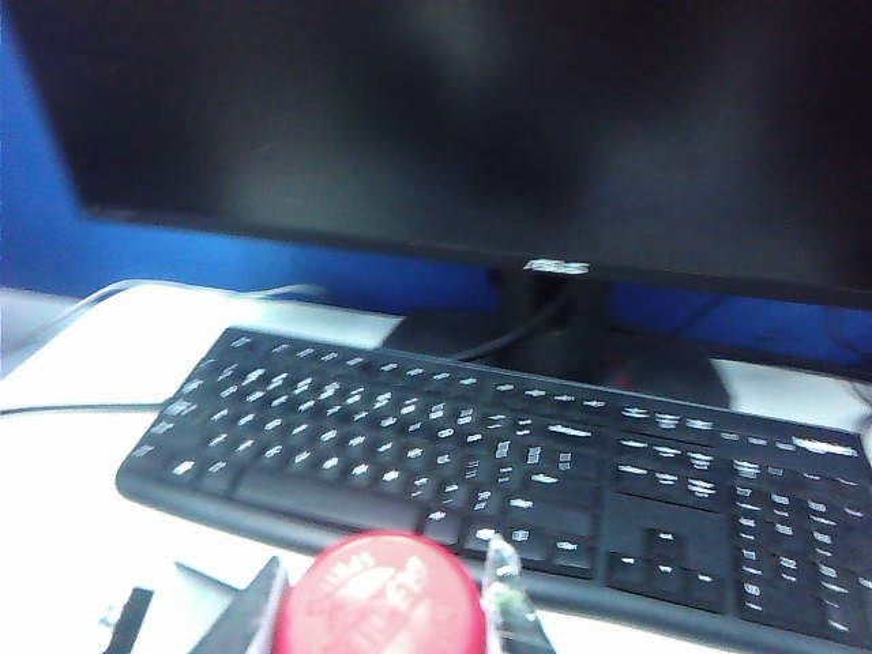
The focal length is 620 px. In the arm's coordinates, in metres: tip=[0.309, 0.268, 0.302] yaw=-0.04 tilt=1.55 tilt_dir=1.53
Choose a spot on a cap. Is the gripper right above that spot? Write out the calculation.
Cap: pixel (376, 594)
Going straight down, the gripper lands at: (385, 565)
Gap right in the picture ≈ 0.000 m
Gap up in the picture ≈ -0.008 m
Picture right, in the arm's axes = (cos(yaw), sin(yaw)) = (cos(-0.04), sin(-0.04)) = (0.999, -0.040)
Picture up, in the arm's axes = (-sin(yaw), cos(yaw)) = (0.040, 0.999)
Move = gap right * picture right + gap up * picture up = 0.000 * (0.999, -0.040) + (-0.008) * (0.040, 0.999) = (0.000, -0.008) m
Target = tip + move = (0.309, 0.268) + (0.000, -0.008) = (0.309, 0.260) m
Length of the move = sqrt(0.000^2 + (-0.008)^2) = 0.008 m
Lined up (within 0.02 m)? 0.008 < 0.02, so yes
